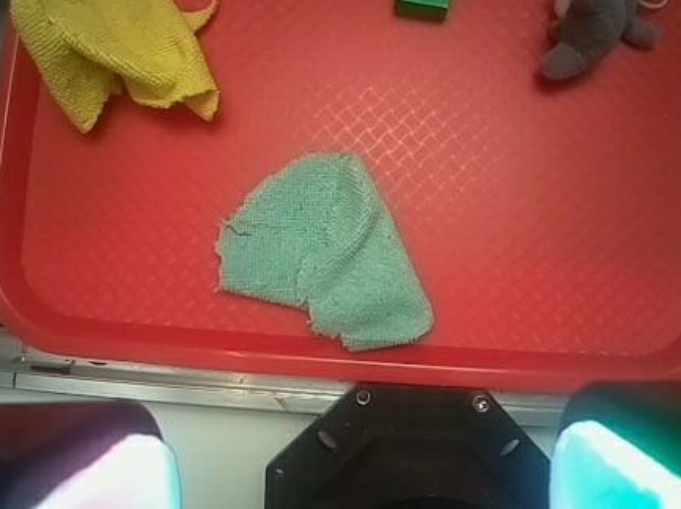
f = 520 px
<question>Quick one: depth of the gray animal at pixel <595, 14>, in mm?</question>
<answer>That's 259 mm.</answer>
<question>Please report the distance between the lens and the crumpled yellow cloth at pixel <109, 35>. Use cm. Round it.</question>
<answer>27 cm.</answer>
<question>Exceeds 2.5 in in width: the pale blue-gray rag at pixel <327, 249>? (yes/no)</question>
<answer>Yes.</answer>
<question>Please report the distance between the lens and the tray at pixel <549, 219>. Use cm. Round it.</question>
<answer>Roughly 29 cm from the viewpoint.</answer>
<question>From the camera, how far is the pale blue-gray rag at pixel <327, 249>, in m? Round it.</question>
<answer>Looks like 0.28 m.</answer>
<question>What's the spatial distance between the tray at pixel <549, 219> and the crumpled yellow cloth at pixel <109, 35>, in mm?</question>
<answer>Somewhere around 261 mm.</answer>
